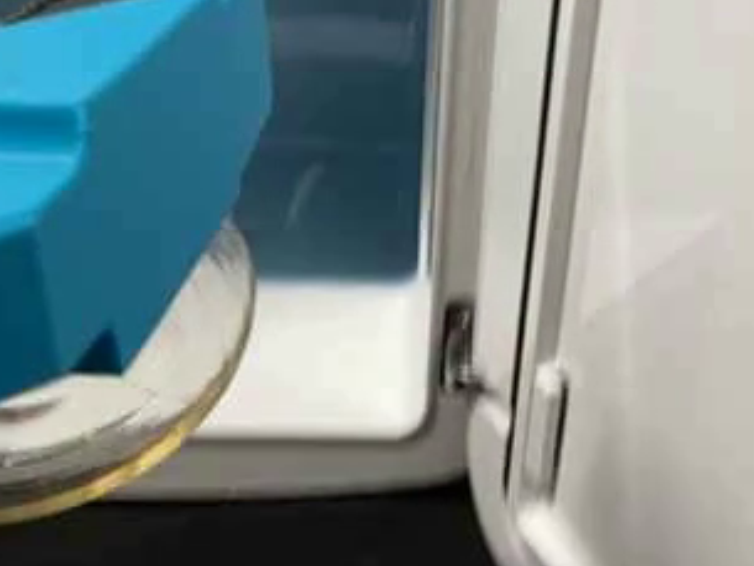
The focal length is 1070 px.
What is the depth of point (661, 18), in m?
0.229
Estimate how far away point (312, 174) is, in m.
0.508
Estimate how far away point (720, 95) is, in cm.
21.5
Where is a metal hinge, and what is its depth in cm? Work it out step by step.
Location: (461, 379)
Opposite edges: (459, 300), (459, 391)
Size in pixels = 391 - 300 = 91 px
Real size ≈ 2.8 cm
Depth = focal length × real size / size in pixels = 1070 × 2.8 / 91 = 32.9 cm
